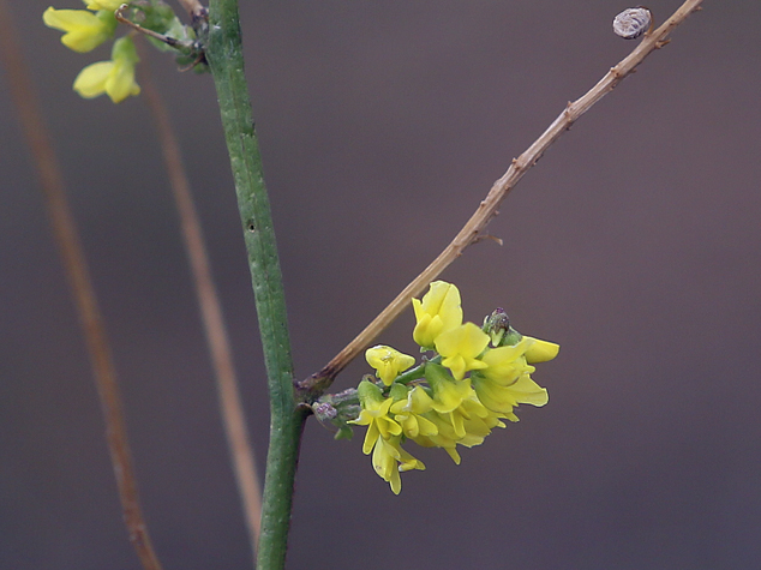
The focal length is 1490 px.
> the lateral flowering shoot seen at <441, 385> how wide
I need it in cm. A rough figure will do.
About 2 centimetres across.
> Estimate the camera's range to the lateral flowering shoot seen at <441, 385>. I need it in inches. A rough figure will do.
I'd say 7 inches.
